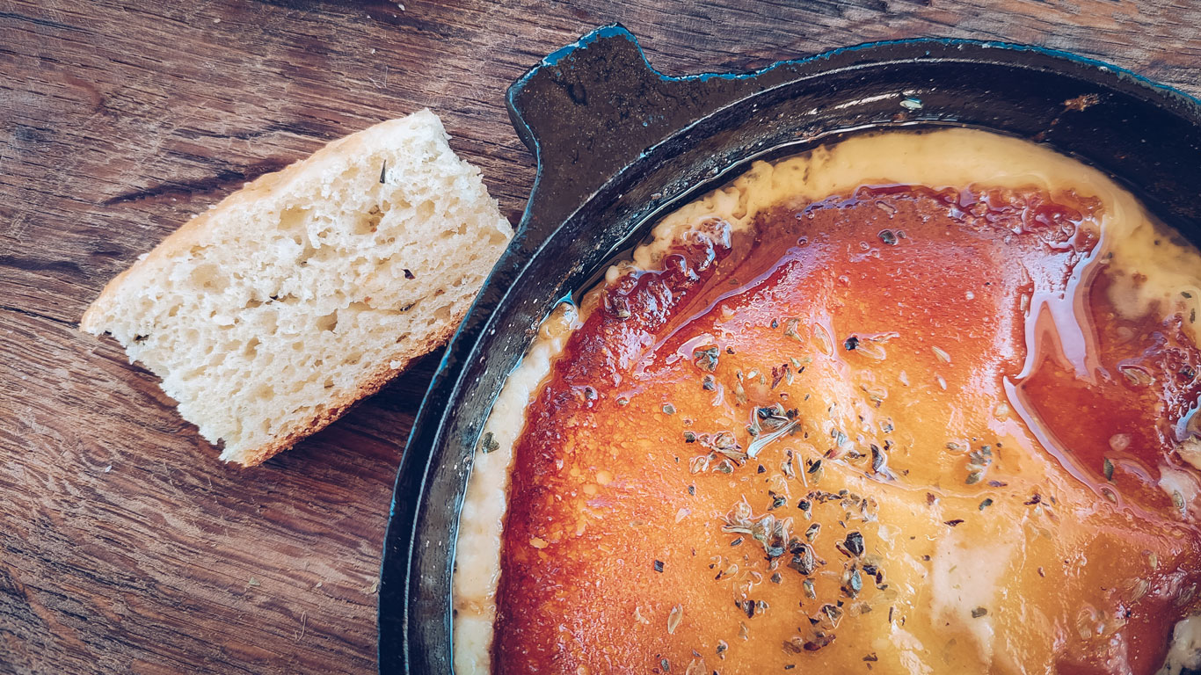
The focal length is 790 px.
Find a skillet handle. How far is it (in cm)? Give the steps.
Pixel: (600, 118)
Edges: (517, 238), (752, 77)
Span in pixels = √((752 − 517)² + (238 − 77)²) = 285 px
True span ≈ 4.3 cm
Depth = focal length × true span / span in pixels = 790 × 4.3 / 285 = 11.9 cm
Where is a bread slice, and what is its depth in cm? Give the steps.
Pixel: (308, 287)
Edges: (156, 373), (481, 183)
Span in pixels = √((481 − 156)² + (373 − 183)²) = 376 px
True span ≈ 6.9 cm
Depth = focal length × true span / span in pixels = 790 × 6.9 / 376 = 14.5 cm
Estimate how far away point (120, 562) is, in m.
0.153
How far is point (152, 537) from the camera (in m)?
0.153
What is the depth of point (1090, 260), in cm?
12.5
